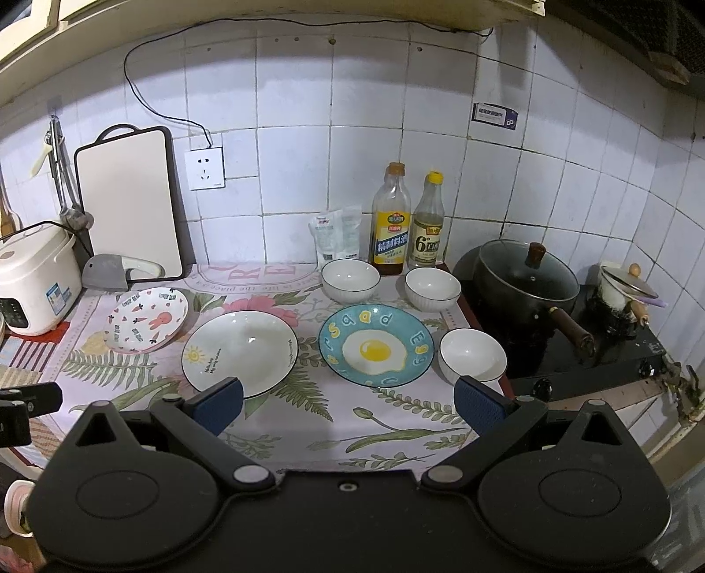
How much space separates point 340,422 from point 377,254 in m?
0.396

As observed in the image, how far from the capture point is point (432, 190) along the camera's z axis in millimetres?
668

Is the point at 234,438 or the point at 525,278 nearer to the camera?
the point at 234,438

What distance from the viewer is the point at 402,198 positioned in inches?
26.04

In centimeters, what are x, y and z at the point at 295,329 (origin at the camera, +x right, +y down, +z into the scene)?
(-9.5, 4.4, 61.2)

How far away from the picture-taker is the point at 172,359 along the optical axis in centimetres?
53.6

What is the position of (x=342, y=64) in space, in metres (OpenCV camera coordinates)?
(-0.008, -0.461, 0.502)

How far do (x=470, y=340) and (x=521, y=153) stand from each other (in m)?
0.477

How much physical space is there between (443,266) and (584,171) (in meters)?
0.506

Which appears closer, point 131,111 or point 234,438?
point 234,438

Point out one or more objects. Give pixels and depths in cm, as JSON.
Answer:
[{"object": "white deep plate", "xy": [240, 351], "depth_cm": 54.9}, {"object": "blue fried-egg plate", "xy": [376, 345], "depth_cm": 58.4}, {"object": "bunny-print plate", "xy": [146, 320], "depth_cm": 60.0}, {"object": "black pot", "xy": [527, 280], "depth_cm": 61.3}]

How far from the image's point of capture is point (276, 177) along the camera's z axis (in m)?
0.647

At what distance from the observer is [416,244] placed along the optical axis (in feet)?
2.392

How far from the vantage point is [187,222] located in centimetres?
68.5

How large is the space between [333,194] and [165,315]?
0.445m

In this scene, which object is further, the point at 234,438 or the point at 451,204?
the point at 451,204

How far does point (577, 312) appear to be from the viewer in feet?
2.563

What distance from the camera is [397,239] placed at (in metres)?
0.706
